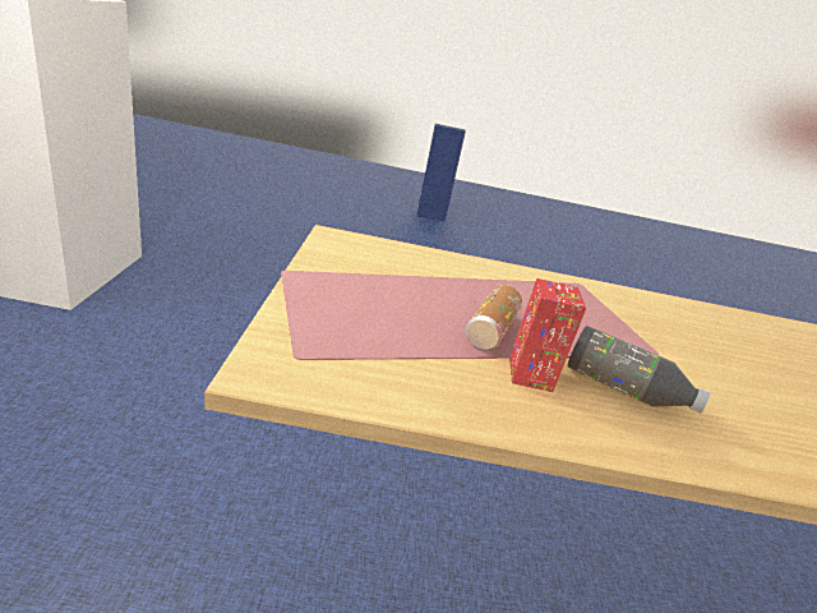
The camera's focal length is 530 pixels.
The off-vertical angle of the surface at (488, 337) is 0°.
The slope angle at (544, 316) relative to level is 90°.
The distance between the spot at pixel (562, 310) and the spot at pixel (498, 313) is 12.1 centimeters.
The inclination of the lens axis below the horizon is 28°.
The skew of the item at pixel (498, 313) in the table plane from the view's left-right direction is 66°.
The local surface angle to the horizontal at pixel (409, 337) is 0°.
